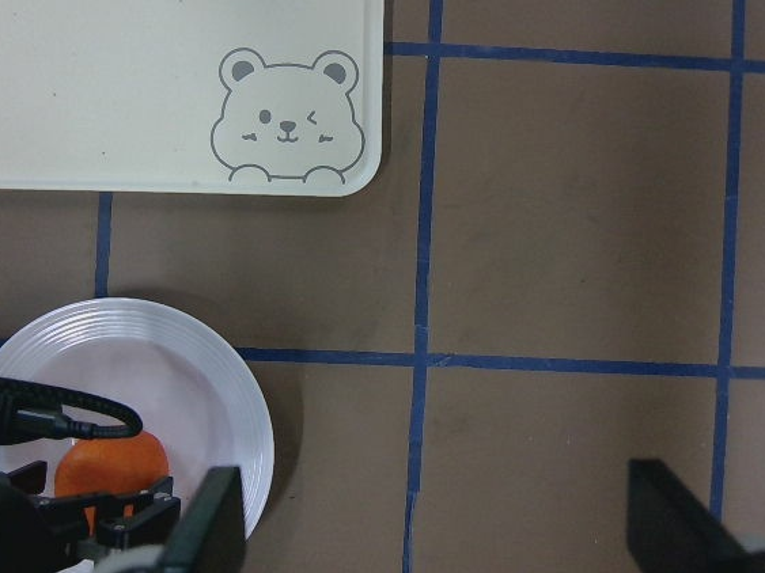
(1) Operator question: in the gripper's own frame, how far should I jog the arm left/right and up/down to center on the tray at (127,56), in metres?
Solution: 0.208 to the left, then 0.168 up
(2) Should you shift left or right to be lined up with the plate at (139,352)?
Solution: left
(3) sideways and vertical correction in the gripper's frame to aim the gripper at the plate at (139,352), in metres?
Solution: 0.193 to the left, then 0.051 down
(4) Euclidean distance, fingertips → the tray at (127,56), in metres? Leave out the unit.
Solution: 0.432
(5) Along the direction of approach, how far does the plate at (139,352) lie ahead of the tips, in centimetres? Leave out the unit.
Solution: 30.0
